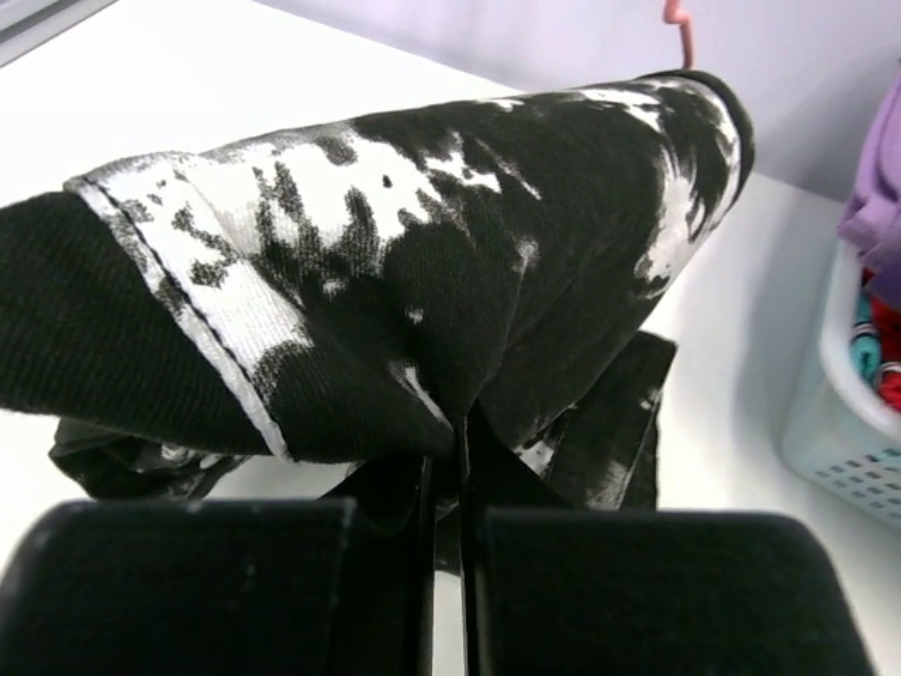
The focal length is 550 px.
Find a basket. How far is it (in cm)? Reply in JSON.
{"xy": [843, 409], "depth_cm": 27.0}
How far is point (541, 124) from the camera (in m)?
0.142
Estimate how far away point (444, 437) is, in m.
0.108
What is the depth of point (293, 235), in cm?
9.5
